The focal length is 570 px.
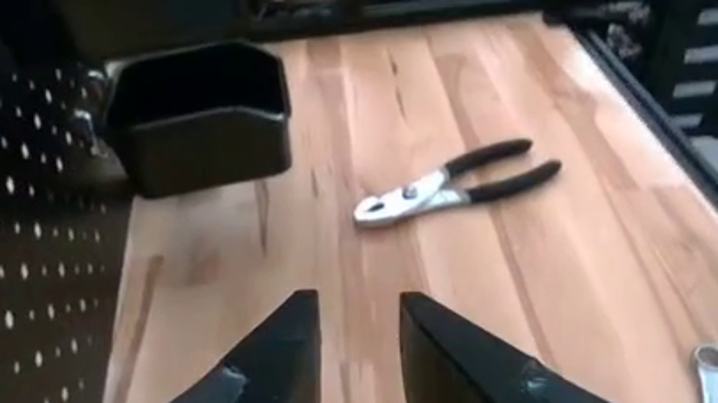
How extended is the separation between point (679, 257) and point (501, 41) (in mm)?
291

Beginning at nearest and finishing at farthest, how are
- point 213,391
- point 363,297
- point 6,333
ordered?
1. point 213,391
2. point 6,333
3. point 363,297

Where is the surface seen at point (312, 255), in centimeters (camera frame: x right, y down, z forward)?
(-3.0, 3.4, 36.0)

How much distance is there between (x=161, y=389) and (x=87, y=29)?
18.2 centimetres

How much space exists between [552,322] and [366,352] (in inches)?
3.95

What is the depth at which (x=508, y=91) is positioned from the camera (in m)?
0.490

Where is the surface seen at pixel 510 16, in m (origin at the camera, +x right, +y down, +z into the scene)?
(0.152, -0.187, 0.602)

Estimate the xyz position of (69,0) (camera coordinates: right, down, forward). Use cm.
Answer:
(-10.6, -7.3, 20.3)

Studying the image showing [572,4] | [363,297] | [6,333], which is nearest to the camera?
[6,333]

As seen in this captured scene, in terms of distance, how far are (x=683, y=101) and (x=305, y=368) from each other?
0.675m

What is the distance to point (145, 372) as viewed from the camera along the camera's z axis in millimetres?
298

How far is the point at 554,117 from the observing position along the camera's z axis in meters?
0.457

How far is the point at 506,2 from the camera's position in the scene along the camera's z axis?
0.589m

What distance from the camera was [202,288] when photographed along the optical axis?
34.3cm

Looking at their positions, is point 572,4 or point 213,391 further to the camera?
point 572,4

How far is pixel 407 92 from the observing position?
19.64 inches

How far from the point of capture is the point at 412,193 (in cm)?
38.6

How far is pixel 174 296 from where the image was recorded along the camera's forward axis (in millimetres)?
341

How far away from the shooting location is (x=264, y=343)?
79 millimetres

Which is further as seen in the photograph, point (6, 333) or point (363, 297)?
point (363, 297)

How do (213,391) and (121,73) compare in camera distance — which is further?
(121,73)

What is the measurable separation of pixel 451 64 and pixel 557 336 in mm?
300

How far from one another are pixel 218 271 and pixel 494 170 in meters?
0.202
